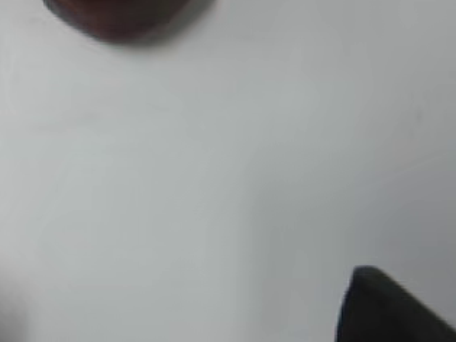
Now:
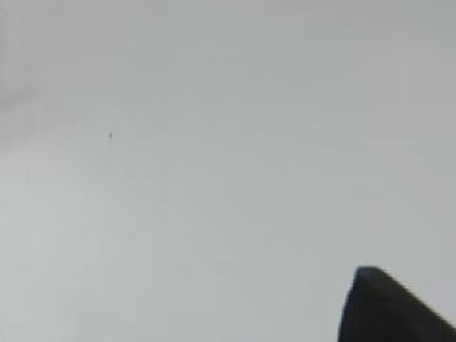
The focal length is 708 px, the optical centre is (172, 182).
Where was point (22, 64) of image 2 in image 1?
out of view
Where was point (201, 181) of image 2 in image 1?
out of view
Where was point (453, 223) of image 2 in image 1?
out of view
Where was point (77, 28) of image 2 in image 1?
[111, 338]
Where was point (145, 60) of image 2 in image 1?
out of view
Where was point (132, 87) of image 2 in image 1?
out of view
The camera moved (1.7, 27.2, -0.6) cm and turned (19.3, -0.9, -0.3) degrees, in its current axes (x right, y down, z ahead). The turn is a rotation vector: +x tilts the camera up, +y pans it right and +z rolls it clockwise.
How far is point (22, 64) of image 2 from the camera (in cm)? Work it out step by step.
Same point in image 1: out of view, so can't triangulate
Depth by eye ≈ 32.8 cm
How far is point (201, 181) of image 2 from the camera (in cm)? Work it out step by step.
Same point in image 1: out of view, so can't triangulate
Depth by eye ≈ 31.2 cm
